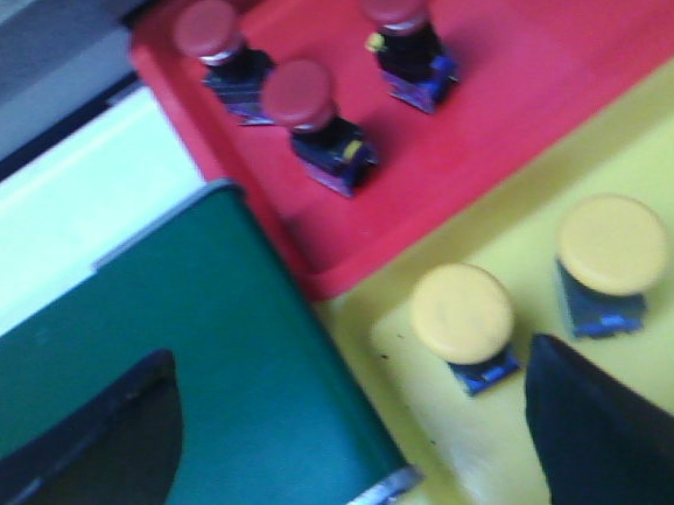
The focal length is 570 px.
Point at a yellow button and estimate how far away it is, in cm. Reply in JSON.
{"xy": [460, 304], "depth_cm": 21.0}
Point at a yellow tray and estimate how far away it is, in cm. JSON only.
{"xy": [651, 147], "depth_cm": 29.1}
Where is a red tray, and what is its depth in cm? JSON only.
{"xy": [550, 40], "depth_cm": 33.4}
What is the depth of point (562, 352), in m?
0.10
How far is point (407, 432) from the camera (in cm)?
26.6
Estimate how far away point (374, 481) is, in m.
0.21
